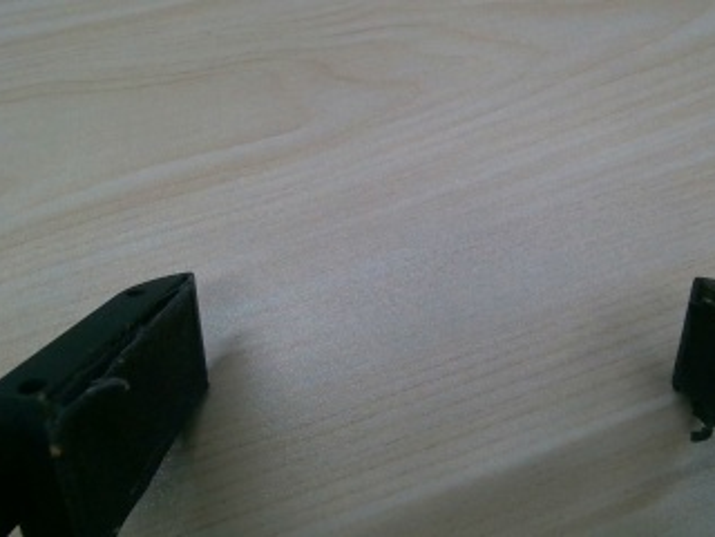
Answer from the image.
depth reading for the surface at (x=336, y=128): 13.0 centimeters.
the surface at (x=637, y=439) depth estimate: 9.5 centimeters.
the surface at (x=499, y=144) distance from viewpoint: 12.5 centimeters.
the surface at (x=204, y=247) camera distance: 11.9 centimeters.
